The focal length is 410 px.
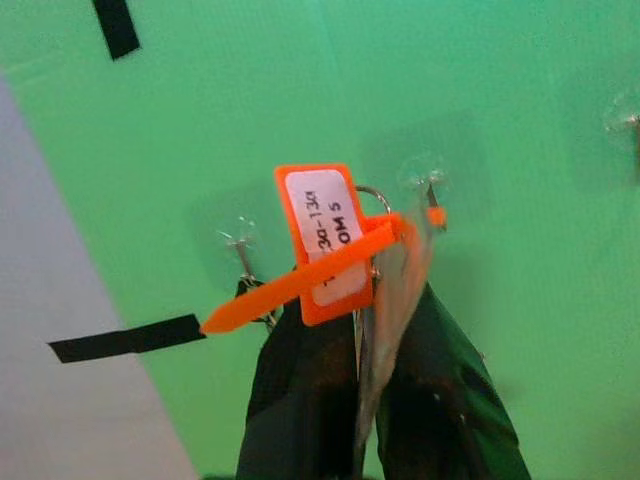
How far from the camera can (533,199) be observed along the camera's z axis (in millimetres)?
174

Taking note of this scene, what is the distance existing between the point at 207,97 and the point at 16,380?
23.1cm

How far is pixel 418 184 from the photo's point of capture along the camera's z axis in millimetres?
175

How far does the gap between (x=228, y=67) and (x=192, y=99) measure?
22 millimetres

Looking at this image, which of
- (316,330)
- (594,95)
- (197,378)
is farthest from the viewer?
(197,378)

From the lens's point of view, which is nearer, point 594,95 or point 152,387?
point 594,95

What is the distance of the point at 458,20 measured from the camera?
0.153m

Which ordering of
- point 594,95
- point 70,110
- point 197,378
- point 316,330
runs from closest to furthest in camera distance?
point 316,330
point 594,95
point 70,110
point 197,378

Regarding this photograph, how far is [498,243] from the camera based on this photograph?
0.182 m

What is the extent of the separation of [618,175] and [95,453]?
0.342 metres

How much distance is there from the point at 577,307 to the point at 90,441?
0.305 meters

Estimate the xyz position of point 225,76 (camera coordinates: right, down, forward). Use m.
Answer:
(-0.041, -0.070, 0.175)

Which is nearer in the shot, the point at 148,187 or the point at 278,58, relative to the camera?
the point at 278,58

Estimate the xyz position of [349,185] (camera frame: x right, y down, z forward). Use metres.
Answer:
(0.006, -0.013, 0.094)

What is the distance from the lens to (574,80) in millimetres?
156

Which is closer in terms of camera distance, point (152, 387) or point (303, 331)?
point (303, 331)

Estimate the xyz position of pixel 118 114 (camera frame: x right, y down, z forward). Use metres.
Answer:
(-0.094, -0.058, 0.188)

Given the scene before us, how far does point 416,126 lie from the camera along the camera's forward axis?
0.546 feet

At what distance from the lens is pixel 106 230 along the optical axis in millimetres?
212

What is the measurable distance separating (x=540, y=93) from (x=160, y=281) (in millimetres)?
197

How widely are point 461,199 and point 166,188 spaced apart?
13.7 centimetres

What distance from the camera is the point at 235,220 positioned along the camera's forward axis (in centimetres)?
19.6

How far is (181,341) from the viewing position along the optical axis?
0.745ft
